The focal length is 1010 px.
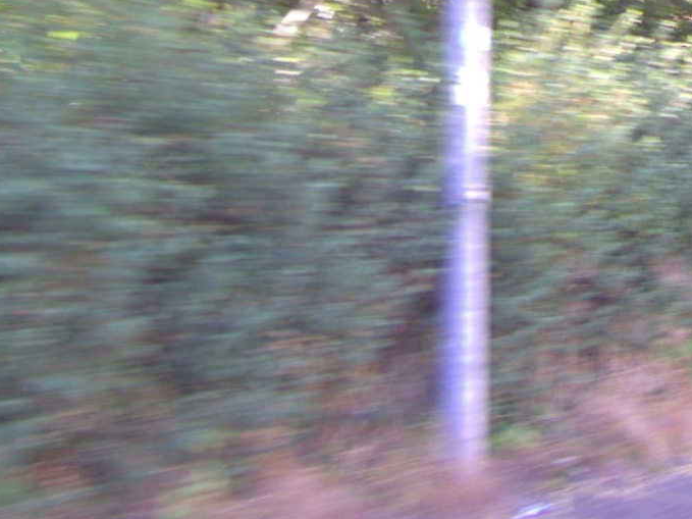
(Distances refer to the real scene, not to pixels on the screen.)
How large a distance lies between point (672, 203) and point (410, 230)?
1.61 metres

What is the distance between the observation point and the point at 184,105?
383 centimetres

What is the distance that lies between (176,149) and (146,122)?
15 cm

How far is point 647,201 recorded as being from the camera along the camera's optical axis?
15.7ft

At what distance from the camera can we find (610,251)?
16.2 feet

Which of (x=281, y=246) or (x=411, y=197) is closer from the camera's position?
(x=281, y=246)

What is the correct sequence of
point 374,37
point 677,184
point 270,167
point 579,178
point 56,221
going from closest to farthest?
point 56,221 < point 270,167 < point 374,37 < point 579,178 < point 677,184

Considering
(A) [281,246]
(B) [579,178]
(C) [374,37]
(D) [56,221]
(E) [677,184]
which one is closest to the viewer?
(D) [56,221]

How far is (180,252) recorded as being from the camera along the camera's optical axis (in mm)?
3640

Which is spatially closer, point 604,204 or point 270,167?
point 270,167

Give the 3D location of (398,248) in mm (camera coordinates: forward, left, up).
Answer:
(4030, -213, 44)

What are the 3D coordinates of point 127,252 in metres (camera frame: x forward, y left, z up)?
(3.43, 0.71, 0.03)

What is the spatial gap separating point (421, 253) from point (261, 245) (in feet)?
2.53

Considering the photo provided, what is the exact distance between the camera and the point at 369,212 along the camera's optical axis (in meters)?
4.04

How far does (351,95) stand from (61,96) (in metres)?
1.33

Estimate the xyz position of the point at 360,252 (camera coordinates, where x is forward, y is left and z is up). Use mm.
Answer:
(4278, -67, 34)

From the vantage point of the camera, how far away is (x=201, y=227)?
145 inches

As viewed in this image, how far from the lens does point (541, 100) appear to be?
4.26 metres

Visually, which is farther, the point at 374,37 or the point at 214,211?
the point at 374,37

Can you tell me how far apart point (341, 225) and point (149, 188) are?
88cm

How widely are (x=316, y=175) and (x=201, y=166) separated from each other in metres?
0.40

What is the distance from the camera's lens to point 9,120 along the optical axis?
325cm

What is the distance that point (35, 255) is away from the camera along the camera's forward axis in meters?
3.17
